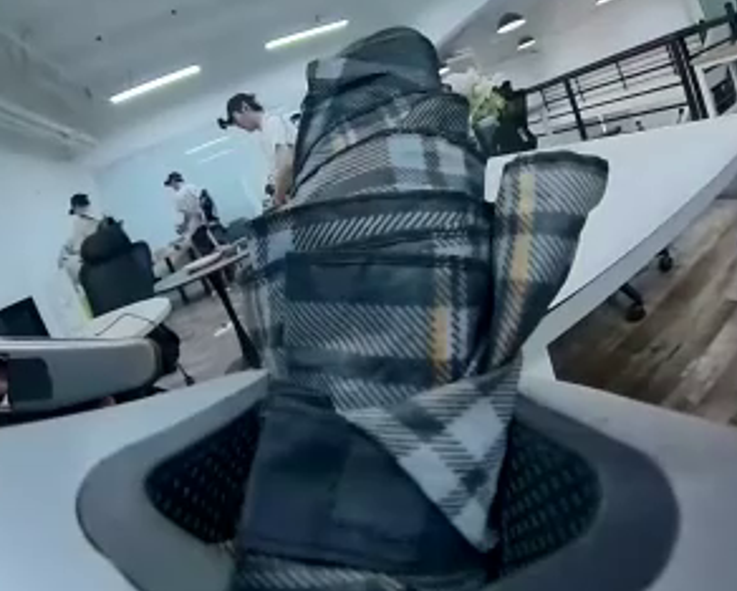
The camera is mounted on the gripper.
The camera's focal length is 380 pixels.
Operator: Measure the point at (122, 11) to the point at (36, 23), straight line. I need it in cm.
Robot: 118.2
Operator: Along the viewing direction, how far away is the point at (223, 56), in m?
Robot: 5.451
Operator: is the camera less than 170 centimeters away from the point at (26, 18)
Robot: no
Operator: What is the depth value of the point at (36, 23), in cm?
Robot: 306.9
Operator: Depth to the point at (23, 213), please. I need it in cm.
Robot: 373.6
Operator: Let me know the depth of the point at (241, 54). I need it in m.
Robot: 5.521
